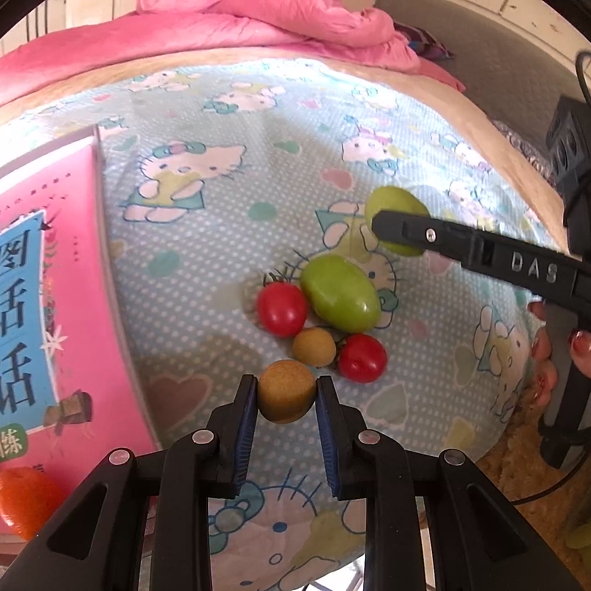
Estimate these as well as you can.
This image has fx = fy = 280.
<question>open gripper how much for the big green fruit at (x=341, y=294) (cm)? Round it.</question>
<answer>4 cm.</answer>
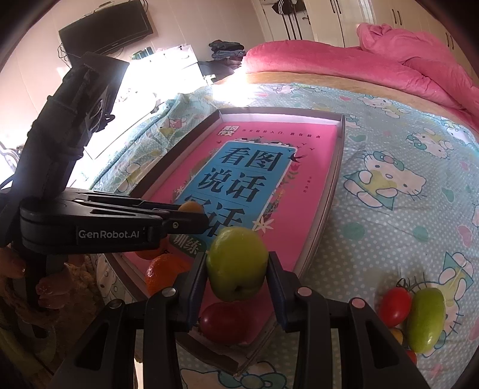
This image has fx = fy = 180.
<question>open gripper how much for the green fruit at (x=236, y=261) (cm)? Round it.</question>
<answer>4 cm.</answer>
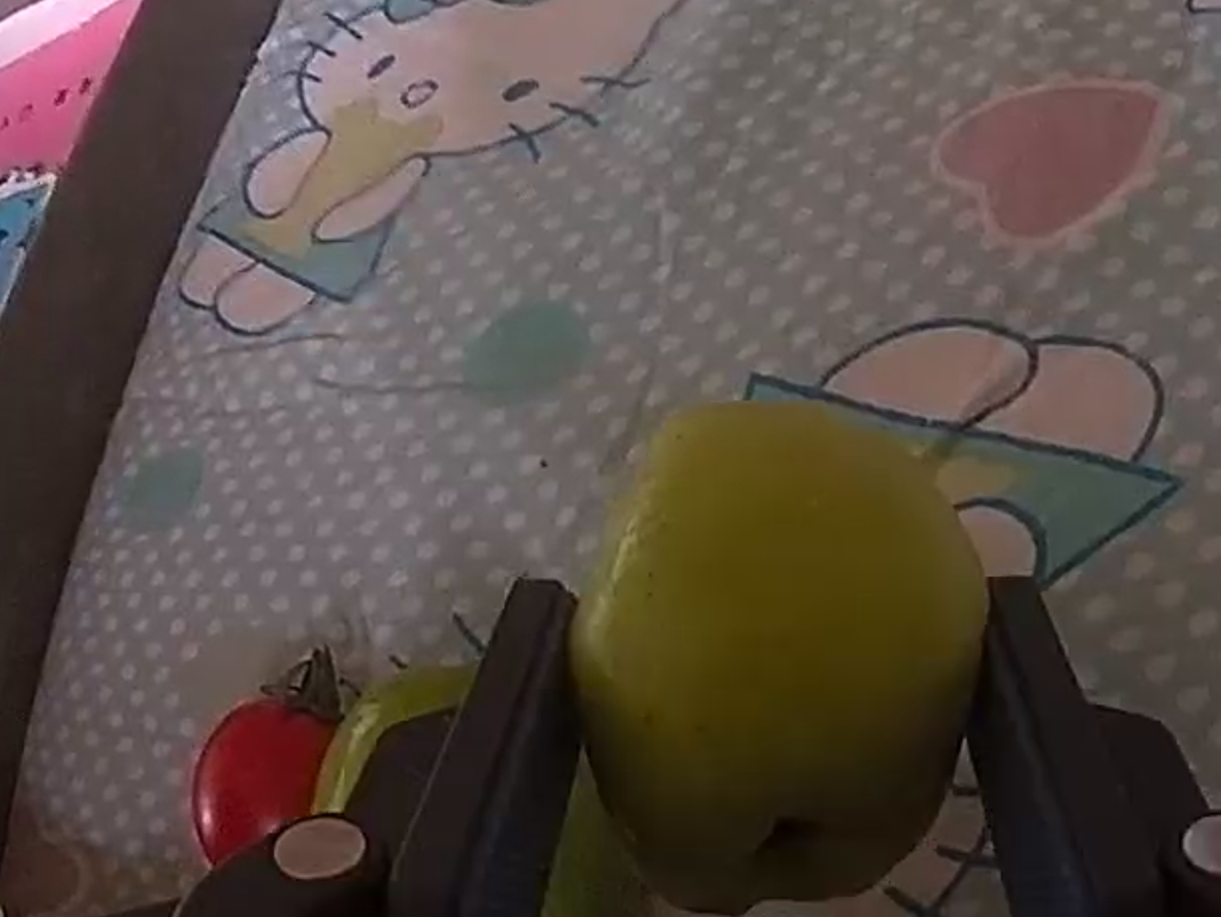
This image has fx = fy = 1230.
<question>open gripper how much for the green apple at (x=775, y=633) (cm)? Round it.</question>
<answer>4 cm.</answer>
